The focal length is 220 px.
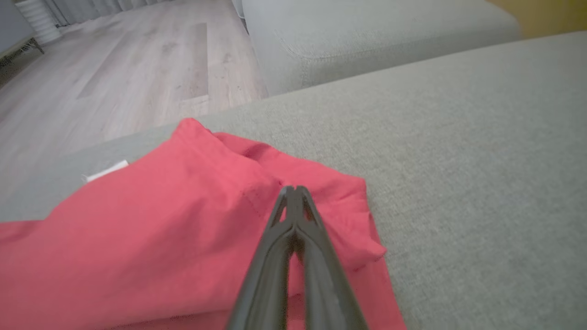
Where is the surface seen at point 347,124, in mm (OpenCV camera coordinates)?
(49, -46, 203)

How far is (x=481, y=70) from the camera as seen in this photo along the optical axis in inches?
9.71

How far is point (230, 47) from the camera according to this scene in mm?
1373

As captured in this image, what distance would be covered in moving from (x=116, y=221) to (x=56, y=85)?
1916 mm

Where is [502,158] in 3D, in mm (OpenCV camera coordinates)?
(150, -12, 156)

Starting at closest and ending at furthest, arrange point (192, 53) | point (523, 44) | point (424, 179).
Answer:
point (424, 179) < point (523, 44) < point (192, 53)

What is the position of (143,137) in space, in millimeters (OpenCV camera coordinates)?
(-173, -44, 254)

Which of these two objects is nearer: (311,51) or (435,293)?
(435,293)

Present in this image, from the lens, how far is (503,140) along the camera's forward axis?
6.58 inches

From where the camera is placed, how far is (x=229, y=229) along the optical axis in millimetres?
105

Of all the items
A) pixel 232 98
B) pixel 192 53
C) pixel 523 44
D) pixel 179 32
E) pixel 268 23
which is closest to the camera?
pixel 523 44

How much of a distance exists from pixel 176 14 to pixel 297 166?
105.76 inches

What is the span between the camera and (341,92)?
0.252m

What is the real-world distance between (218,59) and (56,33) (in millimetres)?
2150

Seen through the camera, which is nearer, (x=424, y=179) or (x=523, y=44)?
(x=424, y=179)

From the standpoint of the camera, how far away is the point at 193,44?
1487 mm

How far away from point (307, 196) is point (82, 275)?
0.096 meters

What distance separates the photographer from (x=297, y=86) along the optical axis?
44.4 centimetres

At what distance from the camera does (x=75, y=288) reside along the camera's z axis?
0.082 meters

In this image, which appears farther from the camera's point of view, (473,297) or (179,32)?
(179,32)

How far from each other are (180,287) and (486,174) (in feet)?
0.635

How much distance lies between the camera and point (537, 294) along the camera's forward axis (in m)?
0.103

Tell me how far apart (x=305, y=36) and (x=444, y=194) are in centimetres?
42.9
